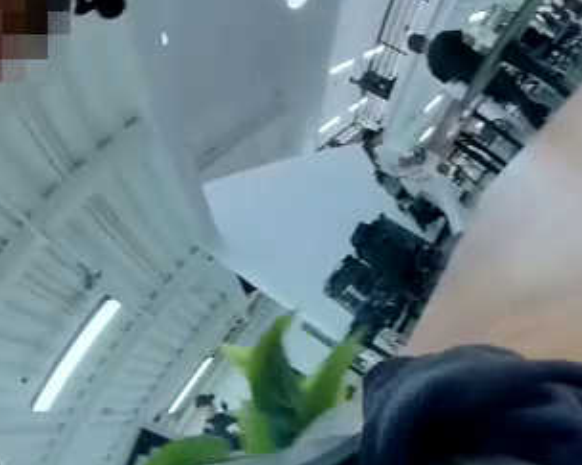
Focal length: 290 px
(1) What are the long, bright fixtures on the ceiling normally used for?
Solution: Lighting the room
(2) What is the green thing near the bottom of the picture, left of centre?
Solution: Plant leaves
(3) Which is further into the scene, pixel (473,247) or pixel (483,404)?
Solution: Pixel (473,247)
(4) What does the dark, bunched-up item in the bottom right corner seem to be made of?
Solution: It seems to be made of soft fabric.
